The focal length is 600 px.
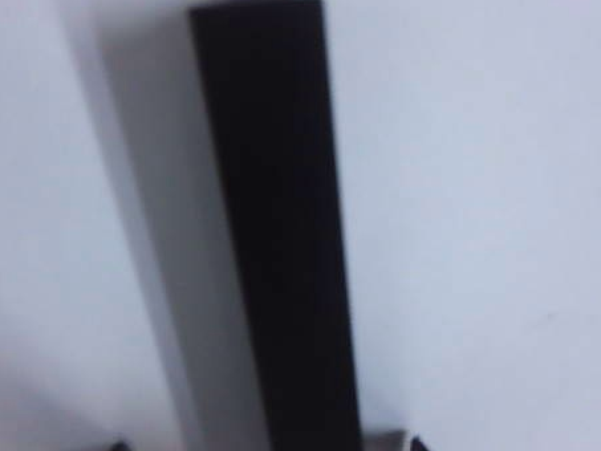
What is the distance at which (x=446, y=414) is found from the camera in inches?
4.11

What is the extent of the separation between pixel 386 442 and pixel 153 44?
7.8cm

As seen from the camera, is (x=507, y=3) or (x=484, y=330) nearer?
(x=507, y=3)

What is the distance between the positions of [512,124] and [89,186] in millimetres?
57

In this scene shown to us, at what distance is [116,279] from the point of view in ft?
0.299

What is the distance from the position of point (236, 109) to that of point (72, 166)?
0.083 feet

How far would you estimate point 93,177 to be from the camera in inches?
3.25

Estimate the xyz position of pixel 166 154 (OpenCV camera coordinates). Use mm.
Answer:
(-18, -9, 81)

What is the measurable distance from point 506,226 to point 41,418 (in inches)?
3.22

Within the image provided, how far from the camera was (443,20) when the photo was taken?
7.2 centimetres

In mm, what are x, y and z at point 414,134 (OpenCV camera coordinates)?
(15, -12, 78)

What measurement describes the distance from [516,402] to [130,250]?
6.9 centimetres

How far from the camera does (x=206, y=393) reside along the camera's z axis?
0.334 ft

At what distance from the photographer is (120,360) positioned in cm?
9.9

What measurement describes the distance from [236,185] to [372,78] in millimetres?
22

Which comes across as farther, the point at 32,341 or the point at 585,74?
the point at 32,341

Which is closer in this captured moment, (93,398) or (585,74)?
(585,74)

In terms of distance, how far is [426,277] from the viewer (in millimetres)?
90

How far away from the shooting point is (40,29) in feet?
0.238

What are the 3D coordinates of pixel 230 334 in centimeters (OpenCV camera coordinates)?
(-1.1, 1.7, 9.5)

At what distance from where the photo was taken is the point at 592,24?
72 mm
